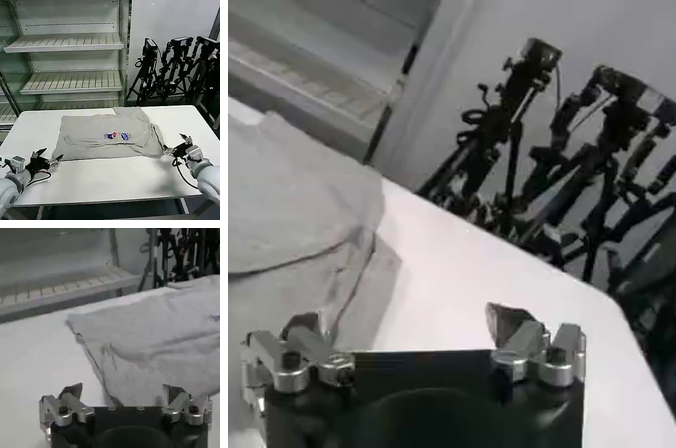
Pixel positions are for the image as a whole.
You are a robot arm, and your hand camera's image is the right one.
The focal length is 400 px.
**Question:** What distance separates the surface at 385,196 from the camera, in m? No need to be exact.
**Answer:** I'd estimate 0.53 m.

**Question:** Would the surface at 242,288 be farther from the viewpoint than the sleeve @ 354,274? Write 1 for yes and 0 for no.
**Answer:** 0

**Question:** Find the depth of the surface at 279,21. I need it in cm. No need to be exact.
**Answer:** I'd say 119 cm.

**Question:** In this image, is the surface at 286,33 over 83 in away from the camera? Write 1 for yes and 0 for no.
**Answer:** 0

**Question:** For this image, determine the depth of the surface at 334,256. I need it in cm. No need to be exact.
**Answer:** Close to 37 cm.

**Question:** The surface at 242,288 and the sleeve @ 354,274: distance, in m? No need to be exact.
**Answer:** The distance is about 0.11 m.

